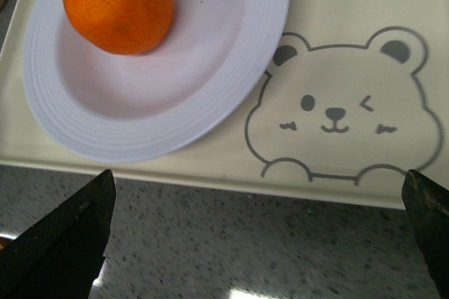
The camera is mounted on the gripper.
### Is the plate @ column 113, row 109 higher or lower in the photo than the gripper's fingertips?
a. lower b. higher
b

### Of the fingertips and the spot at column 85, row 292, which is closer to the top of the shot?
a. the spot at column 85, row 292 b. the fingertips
b

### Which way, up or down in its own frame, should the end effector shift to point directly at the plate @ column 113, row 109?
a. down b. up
a

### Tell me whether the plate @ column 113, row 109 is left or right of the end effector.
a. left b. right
a

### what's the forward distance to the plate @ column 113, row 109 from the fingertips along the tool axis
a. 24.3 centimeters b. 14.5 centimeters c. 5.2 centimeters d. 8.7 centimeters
b

